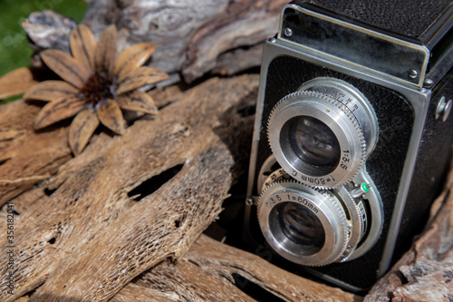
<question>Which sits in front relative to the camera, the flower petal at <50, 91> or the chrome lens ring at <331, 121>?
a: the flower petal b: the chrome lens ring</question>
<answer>b</answer>
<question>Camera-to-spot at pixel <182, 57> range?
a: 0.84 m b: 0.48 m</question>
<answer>b</answer>
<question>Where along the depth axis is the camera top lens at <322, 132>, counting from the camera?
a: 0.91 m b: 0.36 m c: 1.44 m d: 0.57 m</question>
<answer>b</answer>
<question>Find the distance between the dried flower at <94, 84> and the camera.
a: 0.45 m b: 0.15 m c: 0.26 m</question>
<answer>a</answer>
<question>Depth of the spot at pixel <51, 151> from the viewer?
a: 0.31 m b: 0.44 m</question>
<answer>b</answer>
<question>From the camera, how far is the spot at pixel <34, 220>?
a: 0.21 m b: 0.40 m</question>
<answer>b</answer>
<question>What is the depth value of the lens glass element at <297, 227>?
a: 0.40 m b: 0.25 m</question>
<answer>a</answer>
